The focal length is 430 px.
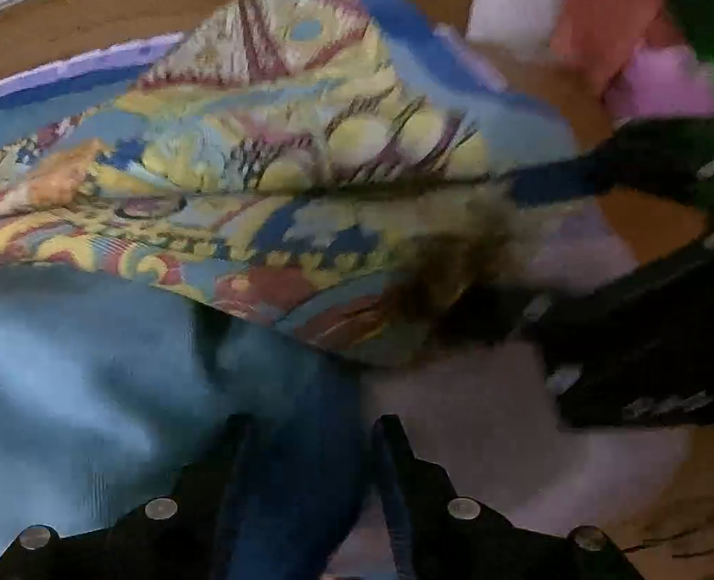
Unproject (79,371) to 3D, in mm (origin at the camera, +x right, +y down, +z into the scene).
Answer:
(-83, 24, 108)

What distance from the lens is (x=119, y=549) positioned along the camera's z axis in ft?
0.193

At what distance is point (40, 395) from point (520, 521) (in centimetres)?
16.8

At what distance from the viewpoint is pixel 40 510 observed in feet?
0.286

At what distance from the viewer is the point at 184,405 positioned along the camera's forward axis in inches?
4.44

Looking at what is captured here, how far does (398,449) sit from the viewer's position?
0.344 feet

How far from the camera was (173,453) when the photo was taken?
10.4 cm

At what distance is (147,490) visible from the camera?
96 mm

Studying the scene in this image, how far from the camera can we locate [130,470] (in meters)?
0.099

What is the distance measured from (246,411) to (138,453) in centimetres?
3.4

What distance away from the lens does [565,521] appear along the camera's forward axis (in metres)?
0.126

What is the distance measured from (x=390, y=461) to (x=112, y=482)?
77mm

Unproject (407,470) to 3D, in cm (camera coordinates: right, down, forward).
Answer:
(1.3, 4.3, 9.6)

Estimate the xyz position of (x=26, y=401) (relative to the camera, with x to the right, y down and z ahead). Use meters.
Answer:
(-0.107, 0.035, 0.106)

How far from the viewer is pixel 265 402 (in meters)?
0.121
